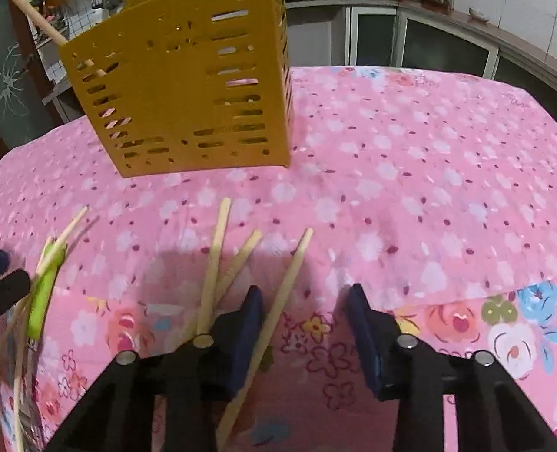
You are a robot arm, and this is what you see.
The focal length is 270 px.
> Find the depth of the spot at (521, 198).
140 mm
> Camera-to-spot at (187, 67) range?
128 mm
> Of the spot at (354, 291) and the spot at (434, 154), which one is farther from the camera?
the spot at (434, 154)
